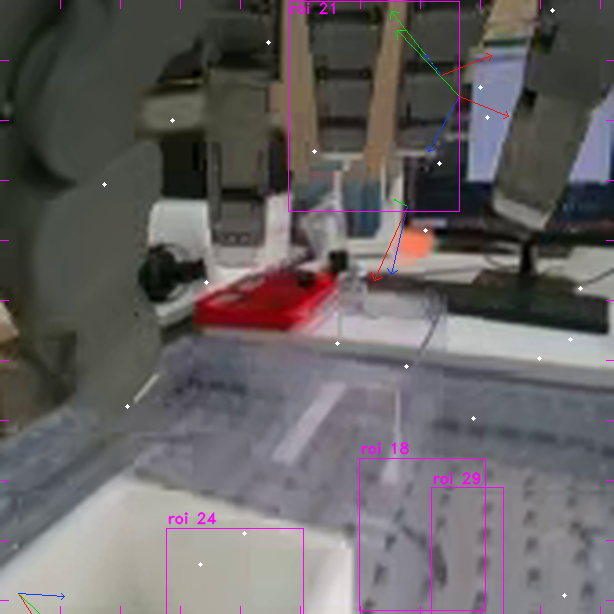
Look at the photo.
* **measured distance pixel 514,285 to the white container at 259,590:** 37.6 inches
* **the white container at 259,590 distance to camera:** 7.5 inches
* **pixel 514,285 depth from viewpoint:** 40.4 inches
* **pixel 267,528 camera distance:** 7.2 inches
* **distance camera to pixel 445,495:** 12.3 inches
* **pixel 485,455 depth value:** 13.9 inches
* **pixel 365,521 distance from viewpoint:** 11.4 inches
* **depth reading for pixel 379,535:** 11.0 inches
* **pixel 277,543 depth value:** 7.2 inches
